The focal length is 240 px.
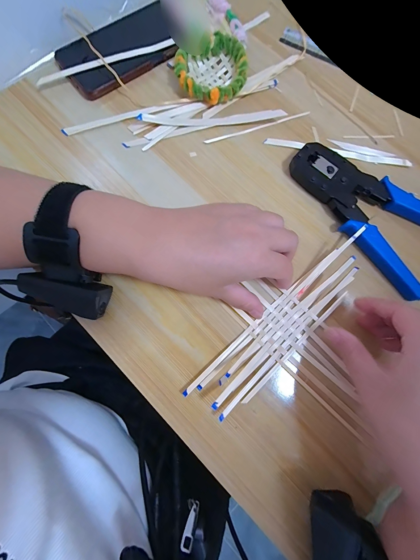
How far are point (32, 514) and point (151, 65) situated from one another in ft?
1.480

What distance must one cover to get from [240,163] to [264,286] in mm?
149

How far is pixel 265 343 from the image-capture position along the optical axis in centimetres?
23.1

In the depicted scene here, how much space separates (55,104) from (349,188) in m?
0.355

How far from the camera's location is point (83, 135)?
10.80 inches

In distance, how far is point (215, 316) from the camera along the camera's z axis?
0.778ft

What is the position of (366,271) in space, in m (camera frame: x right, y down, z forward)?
(0.168, -0.009, 0.254)

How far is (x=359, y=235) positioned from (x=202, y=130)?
216 millimetres

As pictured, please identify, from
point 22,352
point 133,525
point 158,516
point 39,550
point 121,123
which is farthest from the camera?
point 22,352

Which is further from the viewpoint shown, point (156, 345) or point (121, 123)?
point (121, 123)

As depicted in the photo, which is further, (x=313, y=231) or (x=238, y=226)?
(x=313, y=231)

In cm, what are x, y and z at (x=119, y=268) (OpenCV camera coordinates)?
(-7.0, -0.9, 18.3)

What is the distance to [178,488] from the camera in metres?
0.241

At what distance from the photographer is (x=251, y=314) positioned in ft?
0.751

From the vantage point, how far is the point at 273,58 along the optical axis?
0.313 meters

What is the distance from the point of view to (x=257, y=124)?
289 millimetres

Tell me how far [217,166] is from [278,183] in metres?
0.074

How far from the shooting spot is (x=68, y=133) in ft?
0.897

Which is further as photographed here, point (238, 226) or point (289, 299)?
point (289, 299)

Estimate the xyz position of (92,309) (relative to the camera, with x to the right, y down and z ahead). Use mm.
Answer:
(-104, 26, 209)

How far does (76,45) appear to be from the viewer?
295 mm

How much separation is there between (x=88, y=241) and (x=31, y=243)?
0.123 ft

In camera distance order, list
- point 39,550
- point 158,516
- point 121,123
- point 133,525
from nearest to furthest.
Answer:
point 39,550 < point 133,525 < point 158,516 < point 121,123
